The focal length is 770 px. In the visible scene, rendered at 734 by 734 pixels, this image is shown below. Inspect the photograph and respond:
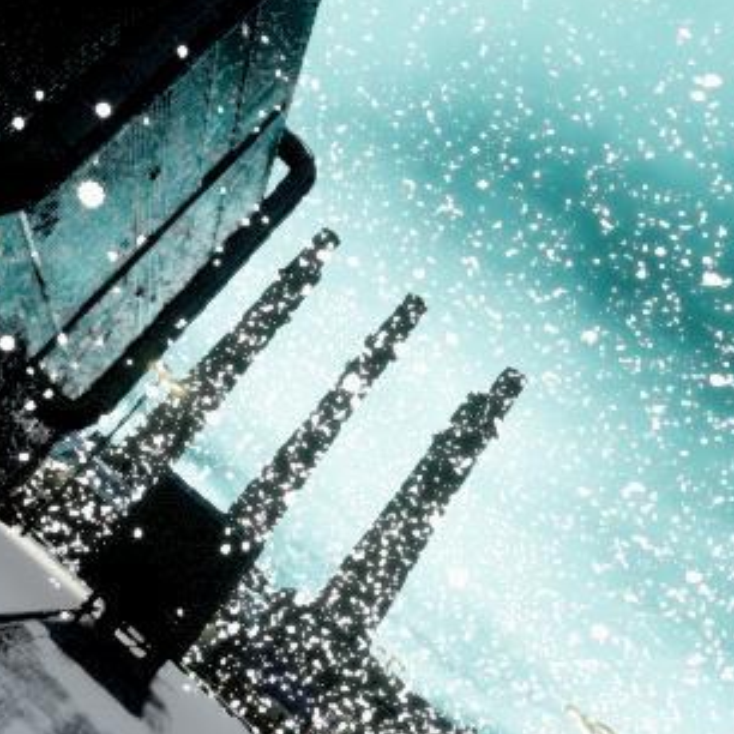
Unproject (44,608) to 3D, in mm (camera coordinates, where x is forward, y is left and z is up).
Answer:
(15424, 6698, -4930)

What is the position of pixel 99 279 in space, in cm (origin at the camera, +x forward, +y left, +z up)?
(1928, 711, 234)

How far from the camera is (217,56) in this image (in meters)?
16.1

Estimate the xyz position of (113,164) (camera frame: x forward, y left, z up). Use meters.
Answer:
(15.22, 5.36, 4.30)

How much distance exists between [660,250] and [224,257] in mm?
14351

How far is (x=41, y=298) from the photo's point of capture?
54.8 ft

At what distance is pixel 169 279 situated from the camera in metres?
25.4

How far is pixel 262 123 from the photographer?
2258cm

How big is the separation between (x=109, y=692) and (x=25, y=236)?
9.07 m

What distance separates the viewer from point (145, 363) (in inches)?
885

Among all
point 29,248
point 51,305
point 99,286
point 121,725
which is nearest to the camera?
point 121,725

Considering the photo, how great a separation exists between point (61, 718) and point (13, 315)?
933 cm

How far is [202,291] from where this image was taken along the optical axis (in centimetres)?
2349

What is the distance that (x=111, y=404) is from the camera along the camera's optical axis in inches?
863

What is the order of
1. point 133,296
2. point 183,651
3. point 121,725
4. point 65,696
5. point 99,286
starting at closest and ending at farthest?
point 65,696
point 121,725
point 183,651
point 99,286
point 133,296

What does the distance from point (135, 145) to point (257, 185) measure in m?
12.1

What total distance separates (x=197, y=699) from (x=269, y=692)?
93.9 feet

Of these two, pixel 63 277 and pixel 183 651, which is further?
pixel 63 277

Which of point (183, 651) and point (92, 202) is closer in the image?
point (92, 202)

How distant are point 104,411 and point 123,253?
16.6ft

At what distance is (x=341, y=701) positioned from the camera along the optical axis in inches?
2581

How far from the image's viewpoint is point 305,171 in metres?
25.7

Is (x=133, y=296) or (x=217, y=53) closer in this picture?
(x=217, y=53)
